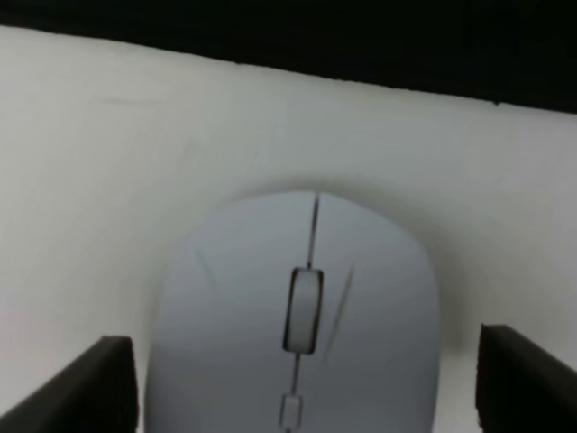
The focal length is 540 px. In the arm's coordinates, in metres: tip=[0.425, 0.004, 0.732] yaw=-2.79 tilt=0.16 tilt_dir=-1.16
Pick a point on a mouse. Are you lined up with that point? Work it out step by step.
Mouse: at (301, 317)
Going straight down, the gripper lands at: (307, 359)
Offset right in the picture ~ -0.002 m
Offset up in the picture ~ 0.011 m
Picture right, in the arm's axes = (cos(yaw), sin(yaw)) = (cos(-2.79), sin(-2.79)) = (-0.939, -0.344)
Picture up, in the arm's axes = (-sin(yaw), cos(yaw)) = (0.344, -0.939)
Move = offset right * picture right + offset up * picture up = -0.002 * (-0.939, -0.344) + 0.011 * (0.344, -0.939) = (0.006, -0.010) m
New position = tip + move = (0.425, 0.004) + (0.006, -0.010) = (0.431, -0.006) m
Distance to move = sqrt(0.006**2 + (-0.010)**2) = 0.012 m
Lined up (within 0.02 m)? 0.012 < 0.02, so yes
